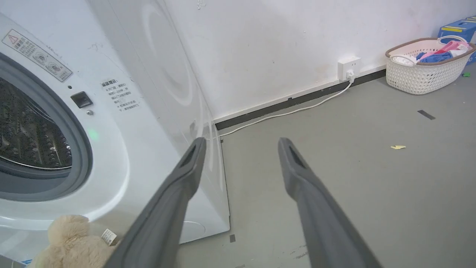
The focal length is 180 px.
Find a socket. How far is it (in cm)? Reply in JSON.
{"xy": [347, 64], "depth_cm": 81.8}
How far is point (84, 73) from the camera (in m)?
0.23
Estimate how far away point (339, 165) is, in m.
0.60
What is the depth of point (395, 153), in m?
0.57
